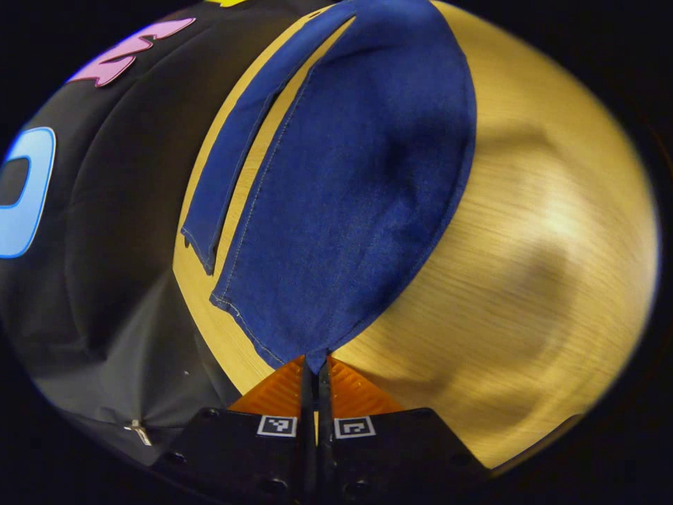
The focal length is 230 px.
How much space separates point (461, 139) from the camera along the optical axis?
85 mm

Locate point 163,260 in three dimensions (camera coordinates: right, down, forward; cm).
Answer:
(-44.2, 2.1, 46.0)

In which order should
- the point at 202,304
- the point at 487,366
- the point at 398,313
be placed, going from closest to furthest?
the point at 487,366 → the point at 398,313 → the point at 202,304

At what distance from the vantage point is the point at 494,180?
7.6 cm

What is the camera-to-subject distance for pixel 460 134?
0.279 ft

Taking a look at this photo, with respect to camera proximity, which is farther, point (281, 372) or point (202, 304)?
point (202, 304)

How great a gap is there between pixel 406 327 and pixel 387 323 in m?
0.011

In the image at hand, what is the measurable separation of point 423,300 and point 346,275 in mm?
45

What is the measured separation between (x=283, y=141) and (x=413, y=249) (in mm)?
157

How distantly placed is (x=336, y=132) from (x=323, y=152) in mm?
20

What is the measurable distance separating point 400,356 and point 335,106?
19.2 cm

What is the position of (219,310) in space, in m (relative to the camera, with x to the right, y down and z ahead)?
(-0.149, 0.084, 0.256)

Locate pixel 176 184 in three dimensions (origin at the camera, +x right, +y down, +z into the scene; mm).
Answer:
(-366, -181, 405)

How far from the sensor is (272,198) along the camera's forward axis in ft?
0.589

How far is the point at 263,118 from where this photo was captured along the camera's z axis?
0.213 metres

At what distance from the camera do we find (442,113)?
0.294 ft

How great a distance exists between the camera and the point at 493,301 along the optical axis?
0.249 ft

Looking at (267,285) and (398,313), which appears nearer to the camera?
(398,313)

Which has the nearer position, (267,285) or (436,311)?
(436,311)

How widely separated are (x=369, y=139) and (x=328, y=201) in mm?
51

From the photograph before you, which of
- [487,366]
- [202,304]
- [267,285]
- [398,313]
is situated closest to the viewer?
[487,366]

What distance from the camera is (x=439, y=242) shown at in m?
0.095

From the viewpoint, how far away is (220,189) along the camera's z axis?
259mm
